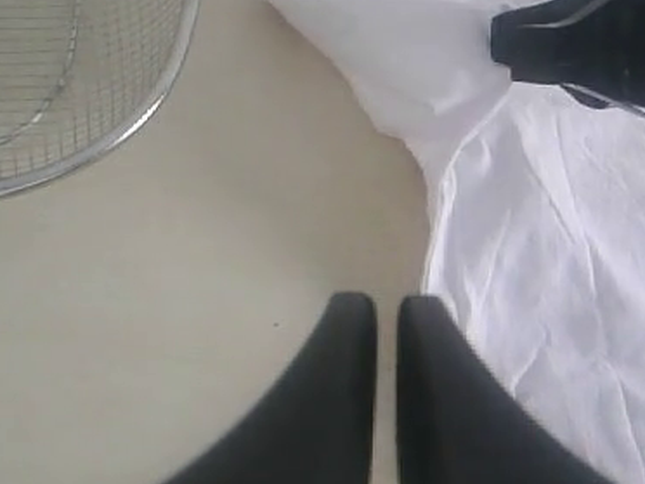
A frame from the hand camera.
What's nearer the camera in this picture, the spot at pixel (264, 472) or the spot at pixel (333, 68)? the spot at pixel (264, 472)
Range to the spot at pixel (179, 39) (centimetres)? approximately 35.0 centimetres
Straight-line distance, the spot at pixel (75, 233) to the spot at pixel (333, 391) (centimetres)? approximately 31.0 centimetres
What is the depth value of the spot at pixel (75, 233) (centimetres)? approximately 37.9 centimetres
